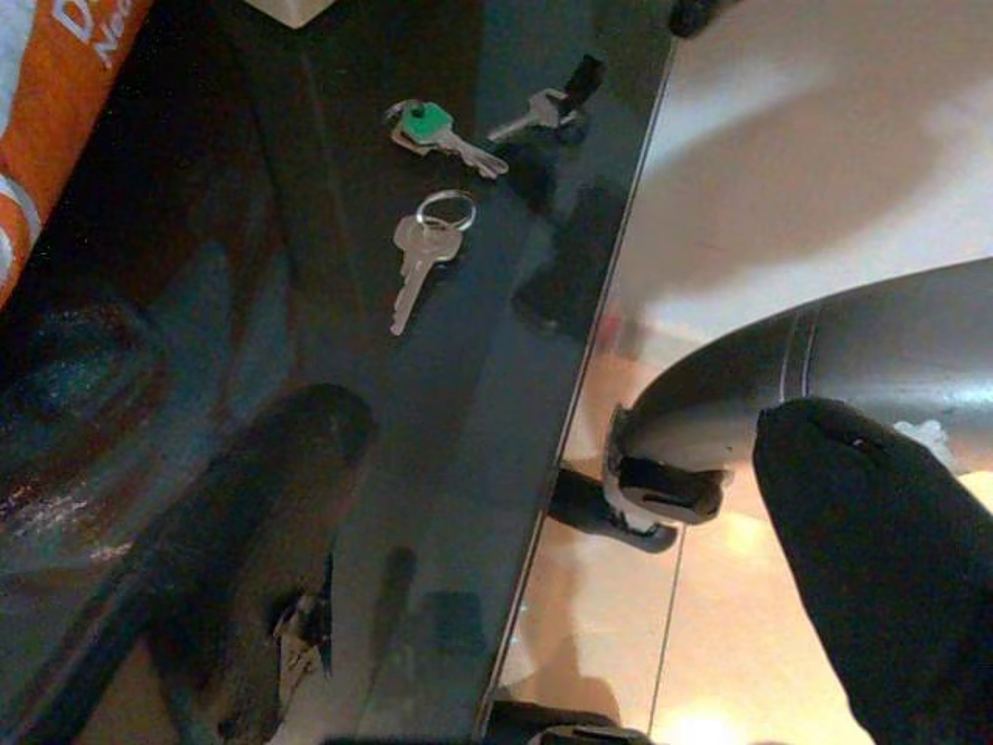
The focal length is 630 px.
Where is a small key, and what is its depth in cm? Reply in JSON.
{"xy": [425, 123], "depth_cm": 27.9}
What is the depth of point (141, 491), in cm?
22.4
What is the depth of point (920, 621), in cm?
6.6
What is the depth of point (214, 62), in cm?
28.7
